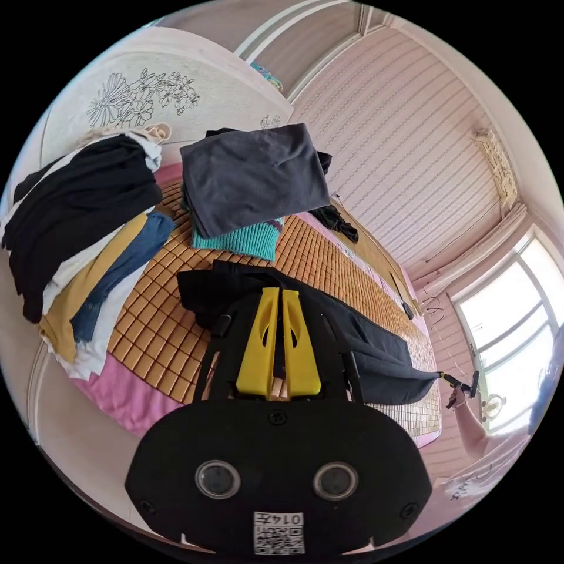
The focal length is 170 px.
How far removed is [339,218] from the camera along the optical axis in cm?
112.1

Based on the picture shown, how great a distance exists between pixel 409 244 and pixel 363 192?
0.96 metres

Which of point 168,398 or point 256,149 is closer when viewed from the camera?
point 168,398

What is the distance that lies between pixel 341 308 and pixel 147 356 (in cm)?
58.1

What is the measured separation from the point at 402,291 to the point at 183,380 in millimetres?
1820

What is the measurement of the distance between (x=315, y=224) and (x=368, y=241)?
3.027 feet

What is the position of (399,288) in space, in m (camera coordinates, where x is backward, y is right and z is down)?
(-1.397, 1.152, 0.004)

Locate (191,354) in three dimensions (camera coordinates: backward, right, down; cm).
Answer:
(-26.9, -17.4, 12.6)

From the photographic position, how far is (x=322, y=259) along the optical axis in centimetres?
73.7

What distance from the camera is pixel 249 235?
428 mm

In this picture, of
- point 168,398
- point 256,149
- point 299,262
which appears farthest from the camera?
point 299,262

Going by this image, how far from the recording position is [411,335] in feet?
3.25

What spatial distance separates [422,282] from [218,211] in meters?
2.69

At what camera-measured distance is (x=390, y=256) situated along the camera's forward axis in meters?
1.93

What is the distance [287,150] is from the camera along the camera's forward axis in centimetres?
32.2

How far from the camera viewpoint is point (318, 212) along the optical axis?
0.97m

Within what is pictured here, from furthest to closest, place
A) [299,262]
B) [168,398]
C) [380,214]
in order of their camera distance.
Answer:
[380,214] > [299,262] > [168,398]

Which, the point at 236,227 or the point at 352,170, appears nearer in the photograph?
the point at 236,227

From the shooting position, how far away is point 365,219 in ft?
5.91

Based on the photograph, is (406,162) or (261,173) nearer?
(261,173)

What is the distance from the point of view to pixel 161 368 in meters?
0.22

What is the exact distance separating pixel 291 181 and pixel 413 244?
7.469 feet

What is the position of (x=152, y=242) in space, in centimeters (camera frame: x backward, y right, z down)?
(-27.8, -28.0, -9.7)
